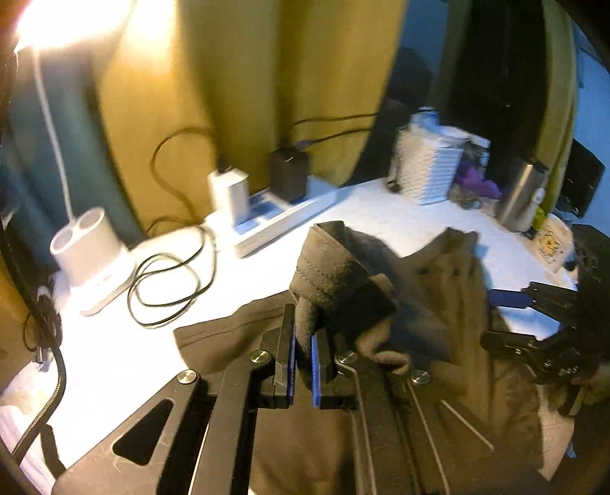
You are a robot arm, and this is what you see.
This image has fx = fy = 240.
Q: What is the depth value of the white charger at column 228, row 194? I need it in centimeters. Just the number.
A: 24.2
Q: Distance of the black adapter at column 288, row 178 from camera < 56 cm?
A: Yes
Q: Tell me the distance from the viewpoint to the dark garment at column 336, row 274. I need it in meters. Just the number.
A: 0.095
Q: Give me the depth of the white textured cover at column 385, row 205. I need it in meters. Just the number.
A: 0.370
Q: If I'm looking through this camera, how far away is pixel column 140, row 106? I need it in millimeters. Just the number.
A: 155
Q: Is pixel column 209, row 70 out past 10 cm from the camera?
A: Yes
